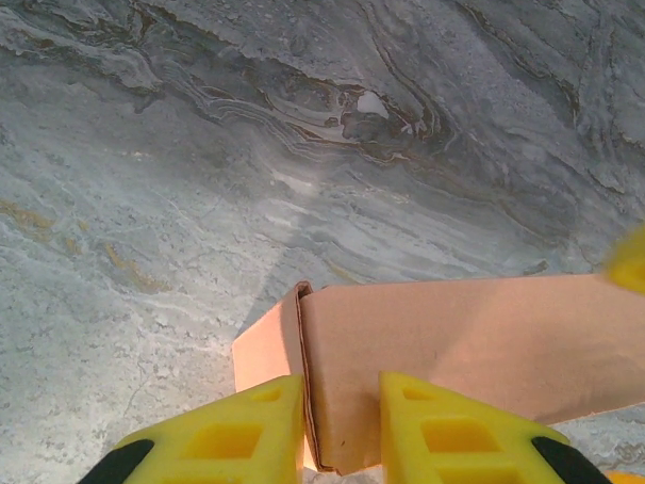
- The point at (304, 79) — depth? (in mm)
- 248mm
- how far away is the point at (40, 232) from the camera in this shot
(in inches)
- 6.8in
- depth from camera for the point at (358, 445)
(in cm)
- 8.7cm
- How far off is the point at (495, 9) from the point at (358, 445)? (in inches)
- 14.8in
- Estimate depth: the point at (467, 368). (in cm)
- 10.5cm
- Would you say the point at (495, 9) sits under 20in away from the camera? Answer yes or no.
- yes
